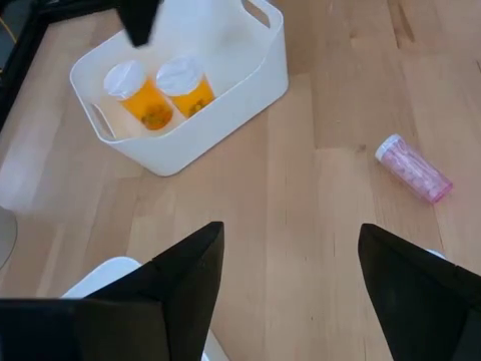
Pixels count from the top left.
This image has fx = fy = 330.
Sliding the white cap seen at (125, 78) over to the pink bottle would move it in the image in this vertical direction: down.
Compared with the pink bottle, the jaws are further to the left in the image.
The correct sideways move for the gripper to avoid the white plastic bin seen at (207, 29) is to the right.
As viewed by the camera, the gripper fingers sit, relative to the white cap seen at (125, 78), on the right.
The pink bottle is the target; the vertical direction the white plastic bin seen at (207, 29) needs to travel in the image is down.
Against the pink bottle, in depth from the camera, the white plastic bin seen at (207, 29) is farther.
